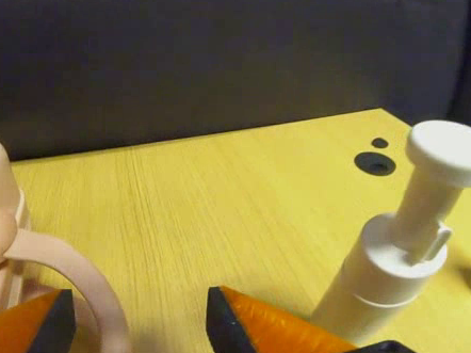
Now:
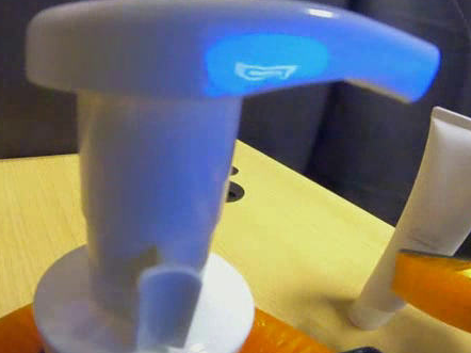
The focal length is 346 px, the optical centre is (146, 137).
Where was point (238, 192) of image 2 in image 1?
[388, 165]
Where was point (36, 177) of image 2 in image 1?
[213, 154]
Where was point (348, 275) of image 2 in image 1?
out of view
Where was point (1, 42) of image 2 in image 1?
[182, 38]
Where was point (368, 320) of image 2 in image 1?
out of view
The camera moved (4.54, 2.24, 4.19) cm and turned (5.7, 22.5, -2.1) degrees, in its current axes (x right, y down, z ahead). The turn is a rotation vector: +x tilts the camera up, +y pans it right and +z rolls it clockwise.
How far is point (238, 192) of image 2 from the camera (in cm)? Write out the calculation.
Same point in image 1: (388, 165)
Lens distortion: too large to triangulate
Estimated depth ≈ 38.8 cm
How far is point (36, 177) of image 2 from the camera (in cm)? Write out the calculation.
Same point in image 1: (213, 154)
Lens distortion: too large to triangulate
Estimated depth ≈ 36.7 cm
